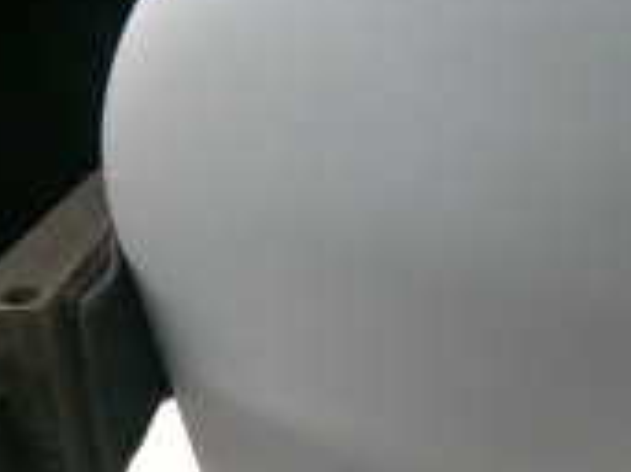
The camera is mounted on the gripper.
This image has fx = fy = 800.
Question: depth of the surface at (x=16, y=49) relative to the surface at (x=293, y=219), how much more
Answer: Approximately 107.1cm.

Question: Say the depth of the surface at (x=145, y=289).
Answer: It's about 8.1cm away.

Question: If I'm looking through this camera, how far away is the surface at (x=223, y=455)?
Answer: I'd estimate 8.7cm.

